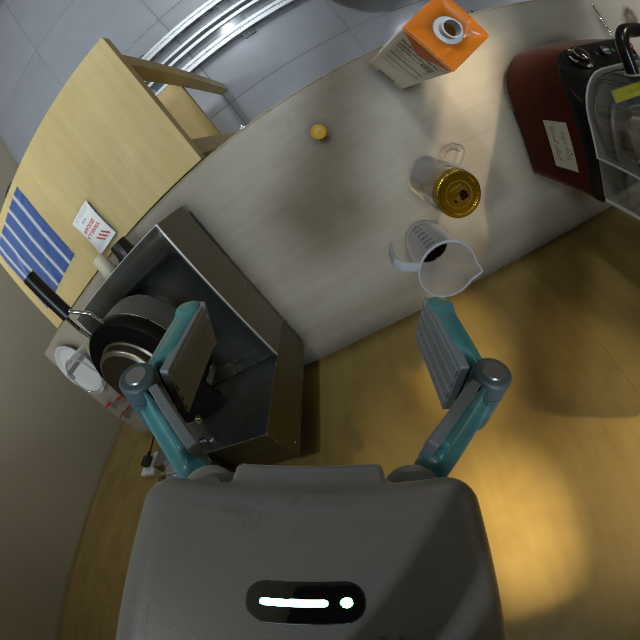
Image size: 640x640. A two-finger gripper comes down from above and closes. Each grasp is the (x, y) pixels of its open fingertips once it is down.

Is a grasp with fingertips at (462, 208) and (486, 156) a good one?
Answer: No

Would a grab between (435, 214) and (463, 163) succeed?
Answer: Yes

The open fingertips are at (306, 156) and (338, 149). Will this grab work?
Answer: No

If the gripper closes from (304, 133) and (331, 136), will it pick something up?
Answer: Yes

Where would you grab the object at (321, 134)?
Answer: [[303, 130], [333, 134]]

